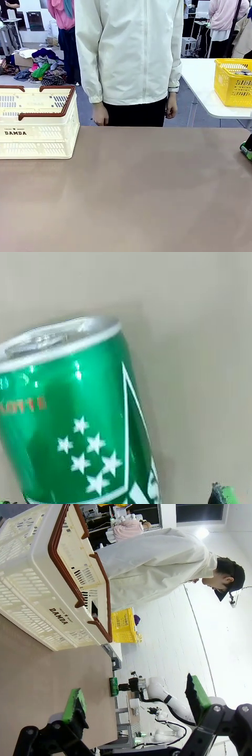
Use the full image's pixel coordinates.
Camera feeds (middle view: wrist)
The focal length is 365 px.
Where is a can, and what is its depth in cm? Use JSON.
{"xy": [84, 479], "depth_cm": 11.3}
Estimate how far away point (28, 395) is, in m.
0.105
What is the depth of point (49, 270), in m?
0.140
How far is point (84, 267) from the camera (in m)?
0.140
